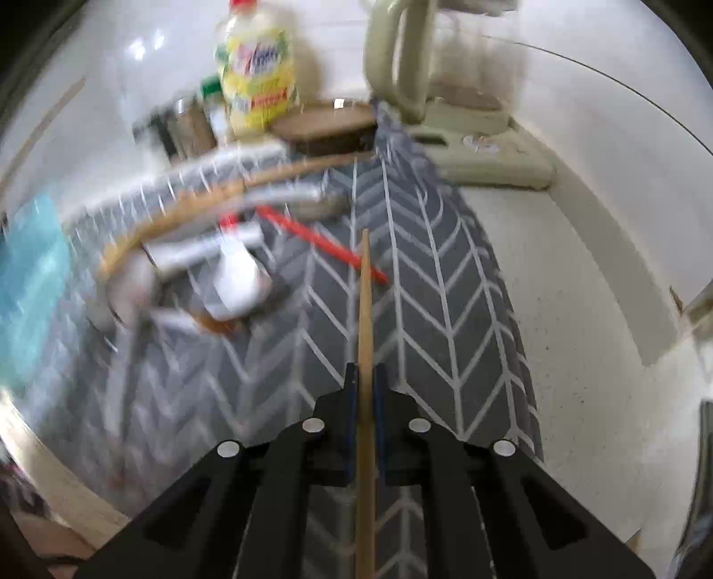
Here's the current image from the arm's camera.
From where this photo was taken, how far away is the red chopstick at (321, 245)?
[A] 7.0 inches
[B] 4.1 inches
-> A
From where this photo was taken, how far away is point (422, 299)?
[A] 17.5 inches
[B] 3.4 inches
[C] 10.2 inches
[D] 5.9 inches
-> D
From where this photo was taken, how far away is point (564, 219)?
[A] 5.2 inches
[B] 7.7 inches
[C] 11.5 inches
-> B
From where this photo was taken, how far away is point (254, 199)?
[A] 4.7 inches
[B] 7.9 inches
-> B
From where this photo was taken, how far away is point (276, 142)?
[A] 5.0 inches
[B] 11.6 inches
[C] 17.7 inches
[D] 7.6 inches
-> B
